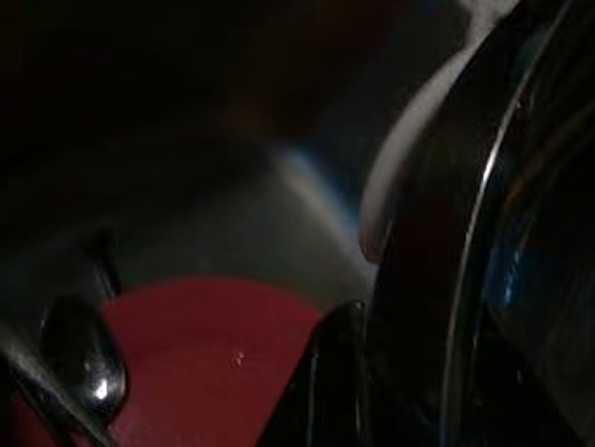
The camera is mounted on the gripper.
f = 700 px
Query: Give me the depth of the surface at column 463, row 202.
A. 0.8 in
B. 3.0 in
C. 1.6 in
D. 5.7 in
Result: B
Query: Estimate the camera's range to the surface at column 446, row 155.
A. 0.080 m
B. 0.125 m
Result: A
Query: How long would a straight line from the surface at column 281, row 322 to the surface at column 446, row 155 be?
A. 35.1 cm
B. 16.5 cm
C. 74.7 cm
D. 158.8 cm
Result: A
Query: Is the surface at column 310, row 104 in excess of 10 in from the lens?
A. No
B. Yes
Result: B
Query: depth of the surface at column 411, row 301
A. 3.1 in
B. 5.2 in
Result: A
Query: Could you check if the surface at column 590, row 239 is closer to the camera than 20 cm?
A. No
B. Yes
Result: B
